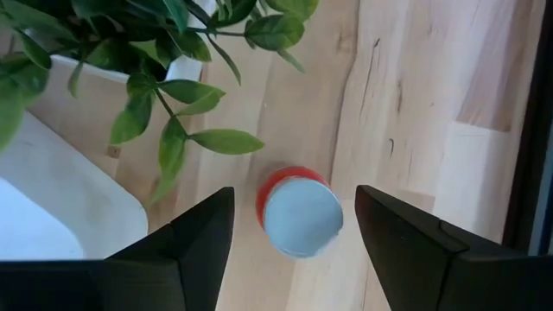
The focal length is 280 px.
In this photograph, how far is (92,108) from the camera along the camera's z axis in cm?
19.0

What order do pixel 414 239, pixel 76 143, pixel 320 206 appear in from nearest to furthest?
1. pixel 414 239
2. pixel 320 206
3. pixel 76 143

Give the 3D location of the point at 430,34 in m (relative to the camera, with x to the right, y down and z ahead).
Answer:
(0.112, -0.085, 0.201)

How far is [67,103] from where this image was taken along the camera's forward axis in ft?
0.621

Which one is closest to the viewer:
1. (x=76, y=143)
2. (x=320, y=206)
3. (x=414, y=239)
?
(x=414, y=239)

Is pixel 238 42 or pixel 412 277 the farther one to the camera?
pixel 238 42

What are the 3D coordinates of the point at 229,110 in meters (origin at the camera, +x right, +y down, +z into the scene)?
(-0.031, -0.030, 0.194)

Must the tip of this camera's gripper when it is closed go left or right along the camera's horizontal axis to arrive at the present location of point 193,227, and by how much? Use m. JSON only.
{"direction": "left", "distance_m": 0.031}

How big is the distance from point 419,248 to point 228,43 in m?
0.172

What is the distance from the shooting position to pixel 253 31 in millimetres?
115

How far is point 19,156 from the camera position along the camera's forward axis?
0.426ft

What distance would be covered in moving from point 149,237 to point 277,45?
0.085 metres

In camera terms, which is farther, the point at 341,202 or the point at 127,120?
the point at 341,202

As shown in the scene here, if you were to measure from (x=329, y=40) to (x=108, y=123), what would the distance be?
0.163m

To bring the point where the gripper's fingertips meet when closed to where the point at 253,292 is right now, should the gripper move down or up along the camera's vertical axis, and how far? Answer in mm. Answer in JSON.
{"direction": "down", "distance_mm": 76}

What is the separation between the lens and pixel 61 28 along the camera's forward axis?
4.20 inches

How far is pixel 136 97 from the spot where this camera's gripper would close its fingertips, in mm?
77

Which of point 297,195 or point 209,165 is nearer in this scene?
point 297,195

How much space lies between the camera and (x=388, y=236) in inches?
3.53

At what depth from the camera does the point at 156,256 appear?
0.059 m

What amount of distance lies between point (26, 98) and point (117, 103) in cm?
10.3

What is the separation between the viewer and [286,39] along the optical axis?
113 millimetres

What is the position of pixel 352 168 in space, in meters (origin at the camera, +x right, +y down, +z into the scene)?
(0.054, 0.010, 0.196)

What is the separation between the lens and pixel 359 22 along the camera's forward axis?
0.653ft

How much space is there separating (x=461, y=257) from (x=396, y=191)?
14.5 cm

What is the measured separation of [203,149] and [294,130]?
64 millimetres

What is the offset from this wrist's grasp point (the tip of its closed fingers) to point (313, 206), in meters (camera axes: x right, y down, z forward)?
(0.003, 0.000, -0.012)
